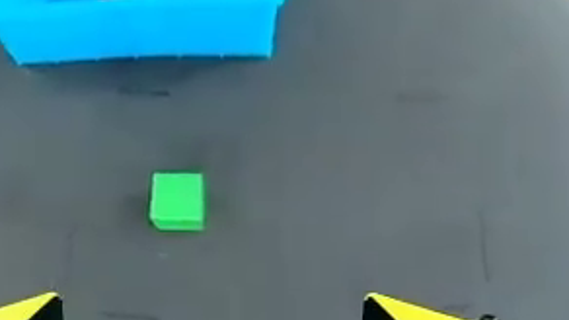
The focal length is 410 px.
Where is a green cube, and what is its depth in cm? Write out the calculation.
Location: (178, 200)
Edge pixels: (149, 201), (205, 201)
Apparent span = 205 - 149 = 56 px
Physical span ≈ 3.4 cm
Depth = focal length · physical span / apparent span = 410 · 3.4 / 56 = 24.9 cm
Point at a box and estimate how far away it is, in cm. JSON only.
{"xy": [137, 32], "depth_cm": 28.1}
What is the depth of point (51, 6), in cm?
25.0
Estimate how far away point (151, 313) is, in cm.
24.2
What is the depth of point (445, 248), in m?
0.251
